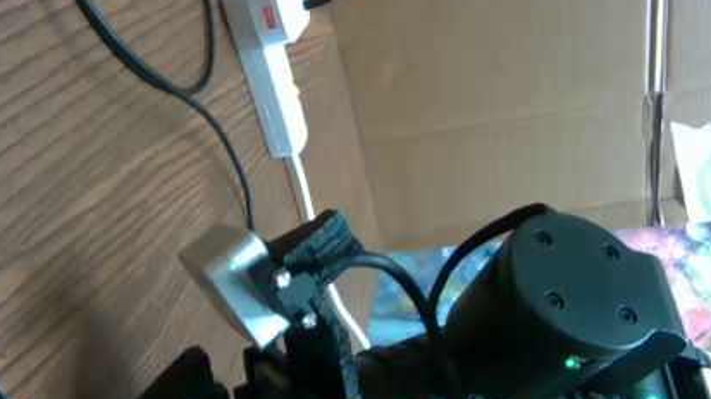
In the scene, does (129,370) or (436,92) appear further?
(436,92)

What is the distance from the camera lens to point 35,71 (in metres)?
0.243

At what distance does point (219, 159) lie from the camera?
1.353ft

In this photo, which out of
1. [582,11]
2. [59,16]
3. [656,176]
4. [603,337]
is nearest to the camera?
[603,337]

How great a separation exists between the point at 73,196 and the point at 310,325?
13.8 centimetres

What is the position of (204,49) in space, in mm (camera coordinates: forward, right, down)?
(412, -112, -111)

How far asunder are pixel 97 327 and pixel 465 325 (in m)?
0.171

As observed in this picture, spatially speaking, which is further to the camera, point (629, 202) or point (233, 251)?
point (629, 202)

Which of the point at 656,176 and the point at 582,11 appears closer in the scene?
the point at 582,11

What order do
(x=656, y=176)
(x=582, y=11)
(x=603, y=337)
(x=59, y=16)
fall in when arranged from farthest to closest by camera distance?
(x=656, y=176), (x=582, y=11), (x=59, y=16), (x=603, y=337)

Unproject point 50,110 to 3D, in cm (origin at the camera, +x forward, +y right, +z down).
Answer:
(24.9, -14.0, -4.1)

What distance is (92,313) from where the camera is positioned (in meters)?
0.254

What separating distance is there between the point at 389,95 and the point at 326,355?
0.714 meters

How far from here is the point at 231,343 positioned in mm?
388

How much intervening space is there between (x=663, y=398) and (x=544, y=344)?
4.01 inches

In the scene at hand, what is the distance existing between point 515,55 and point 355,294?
1.359ft

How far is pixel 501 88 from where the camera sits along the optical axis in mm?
860

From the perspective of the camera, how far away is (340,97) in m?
0.822

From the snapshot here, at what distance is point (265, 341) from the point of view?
0.641 ft

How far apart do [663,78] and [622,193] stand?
0.582ft

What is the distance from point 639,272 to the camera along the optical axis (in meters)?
0.207

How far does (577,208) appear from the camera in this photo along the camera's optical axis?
0.919 meters

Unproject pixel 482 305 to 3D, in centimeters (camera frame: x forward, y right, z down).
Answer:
(21.0, 4.7, 4.0)
